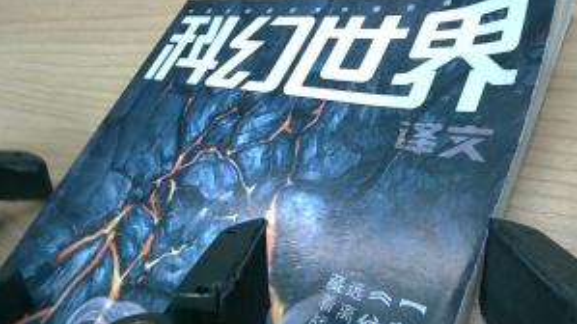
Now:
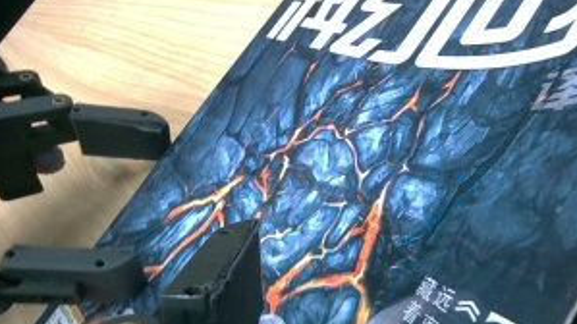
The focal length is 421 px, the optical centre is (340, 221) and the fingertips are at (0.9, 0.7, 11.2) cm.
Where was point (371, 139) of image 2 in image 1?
[253, 157]
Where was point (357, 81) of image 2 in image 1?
[233, 109]
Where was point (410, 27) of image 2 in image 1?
[274, 61]
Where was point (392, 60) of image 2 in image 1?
[262, 89]
